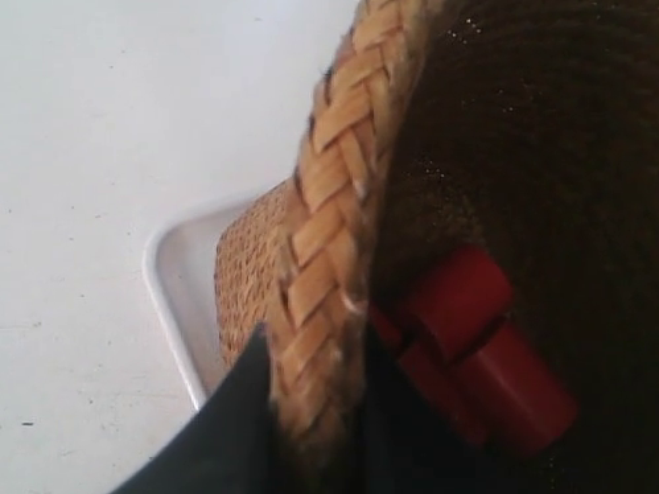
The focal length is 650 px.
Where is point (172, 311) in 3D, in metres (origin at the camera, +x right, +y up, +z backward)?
(-0.080, -0.032, -0.330)

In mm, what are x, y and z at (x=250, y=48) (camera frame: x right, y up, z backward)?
(-53, 133, -424)

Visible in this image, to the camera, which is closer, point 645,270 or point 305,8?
point 645,270

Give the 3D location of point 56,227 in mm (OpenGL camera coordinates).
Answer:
(-139, 10, -327)

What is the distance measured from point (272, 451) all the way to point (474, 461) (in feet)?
0.077

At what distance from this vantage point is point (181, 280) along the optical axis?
33.6cm

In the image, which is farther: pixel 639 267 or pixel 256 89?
pixel 256 89

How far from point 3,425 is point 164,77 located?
0.697 feet

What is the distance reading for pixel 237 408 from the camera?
8.7 cm

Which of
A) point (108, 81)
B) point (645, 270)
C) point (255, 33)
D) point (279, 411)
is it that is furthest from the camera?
point (255, 33)

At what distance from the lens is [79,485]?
0.288 meters

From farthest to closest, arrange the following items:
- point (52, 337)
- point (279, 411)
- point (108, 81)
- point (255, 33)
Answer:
1. point (255, 33)
2. point (108, 81)
3. point (52, 337)
4. point (279, 411)

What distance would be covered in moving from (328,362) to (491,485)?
0.022 meters

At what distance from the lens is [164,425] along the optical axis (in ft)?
1.019

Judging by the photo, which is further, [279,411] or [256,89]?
[256,89]

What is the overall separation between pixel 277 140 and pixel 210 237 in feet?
0.280

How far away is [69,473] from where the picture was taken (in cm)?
28.8

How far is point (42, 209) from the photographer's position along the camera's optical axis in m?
0.327

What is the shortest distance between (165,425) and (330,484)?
0.821 feet

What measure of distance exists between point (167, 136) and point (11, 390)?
0.158 metres

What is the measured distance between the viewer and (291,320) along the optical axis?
0.270 ft

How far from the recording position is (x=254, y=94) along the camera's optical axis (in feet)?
1.339

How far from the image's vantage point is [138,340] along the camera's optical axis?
12.64 inches
